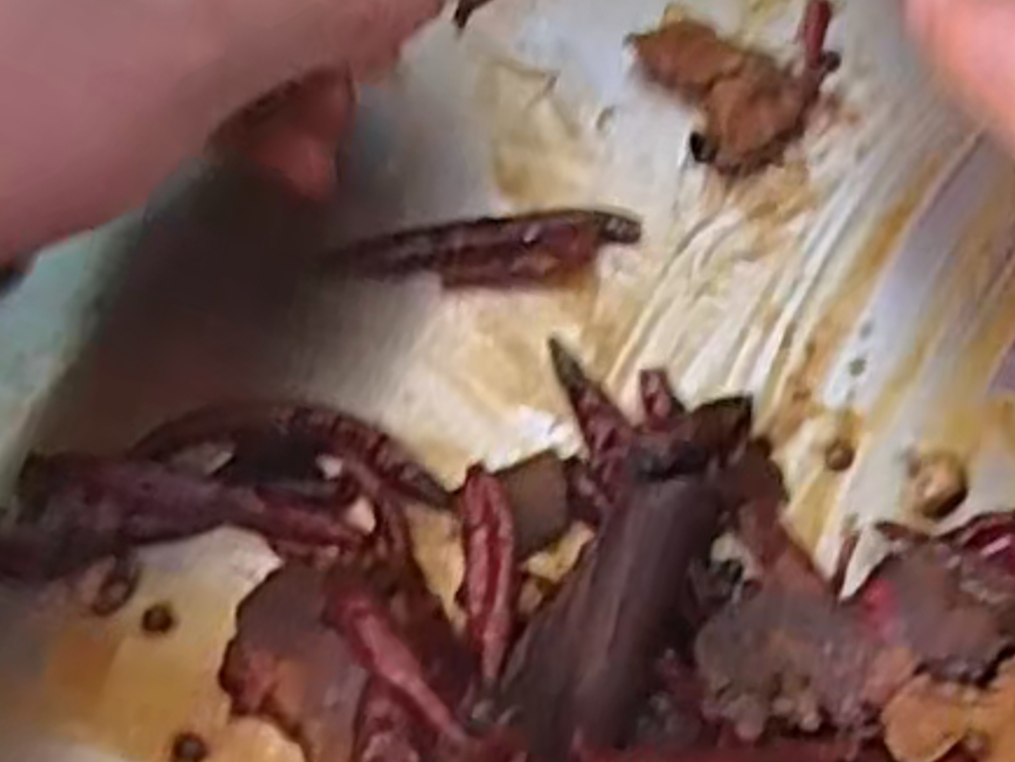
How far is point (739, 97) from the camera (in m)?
0.32
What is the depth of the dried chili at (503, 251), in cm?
31.1
